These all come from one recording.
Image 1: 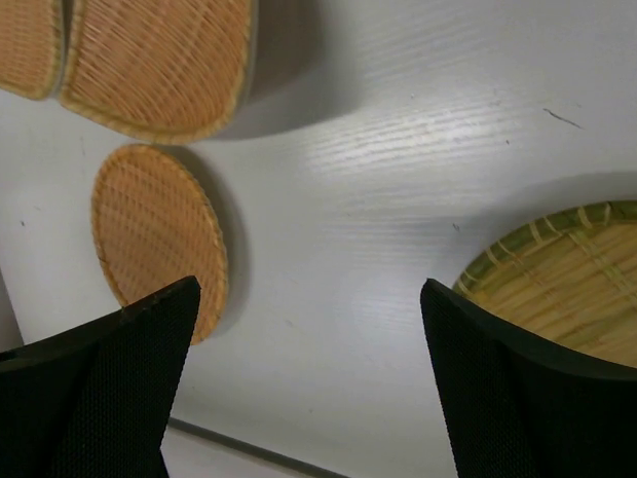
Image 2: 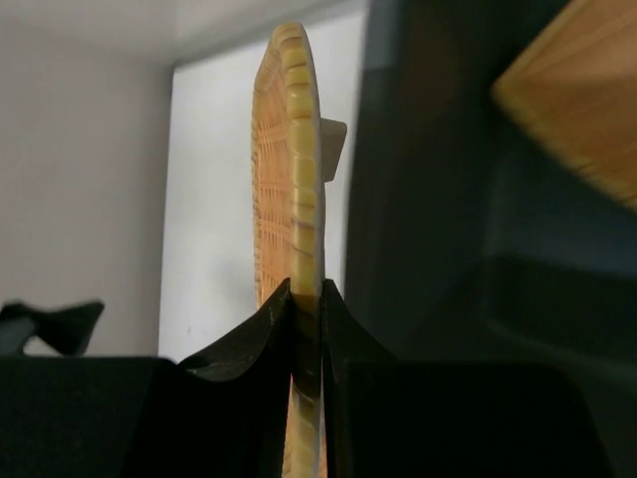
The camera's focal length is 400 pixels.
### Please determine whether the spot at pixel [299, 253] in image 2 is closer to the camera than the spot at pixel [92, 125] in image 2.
Yes.

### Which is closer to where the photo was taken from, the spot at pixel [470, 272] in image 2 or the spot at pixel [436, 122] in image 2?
The spot at pixel [436, 122] in image 2.

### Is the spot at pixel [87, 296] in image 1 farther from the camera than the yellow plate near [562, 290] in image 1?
Yes.

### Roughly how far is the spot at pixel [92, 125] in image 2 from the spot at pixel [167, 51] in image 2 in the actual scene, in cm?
20.0 cm.

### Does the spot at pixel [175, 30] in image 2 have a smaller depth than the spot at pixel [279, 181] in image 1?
No.

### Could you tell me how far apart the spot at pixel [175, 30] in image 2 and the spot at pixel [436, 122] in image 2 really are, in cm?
50.5 cm.

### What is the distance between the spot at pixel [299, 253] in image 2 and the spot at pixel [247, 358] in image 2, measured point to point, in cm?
4.8 cm.

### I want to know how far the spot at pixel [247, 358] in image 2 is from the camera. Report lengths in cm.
7.9 cm.

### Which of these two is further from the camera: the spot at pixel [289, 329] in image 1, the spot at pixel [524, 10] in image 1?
The spot at pixel [289, 329] in image 1.

